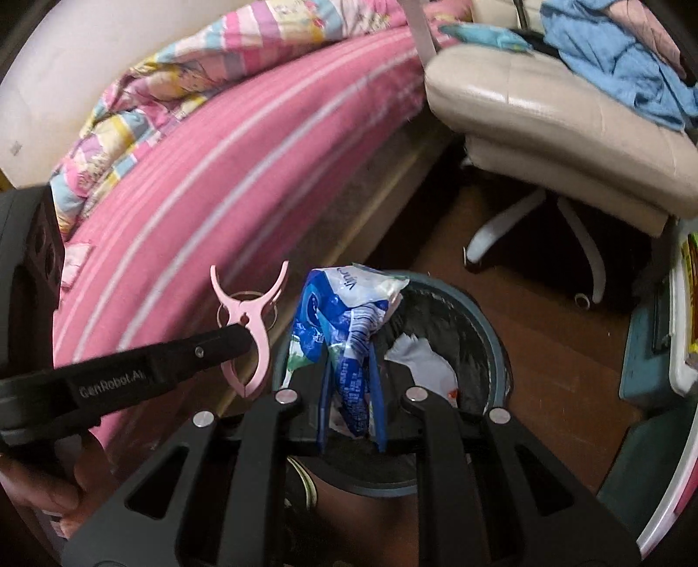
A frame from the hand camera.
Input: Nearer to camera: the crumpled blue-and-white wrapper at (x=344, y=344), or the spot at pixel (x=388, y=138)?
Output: crumpled blue-and-white wrapper at (x=344, y=344)
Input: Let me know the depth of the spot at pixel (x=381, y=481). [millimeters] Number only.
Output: 236
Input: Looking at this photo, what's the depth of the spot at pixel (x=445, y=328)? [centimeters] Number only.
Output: 35
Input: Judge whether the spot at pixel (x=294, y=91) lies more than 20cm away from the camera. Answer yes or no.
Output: yes
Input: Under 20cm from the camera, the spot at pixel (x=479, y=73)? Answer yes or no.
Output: no
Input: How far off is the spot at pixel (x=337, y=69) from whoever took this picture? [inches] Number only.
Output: 14
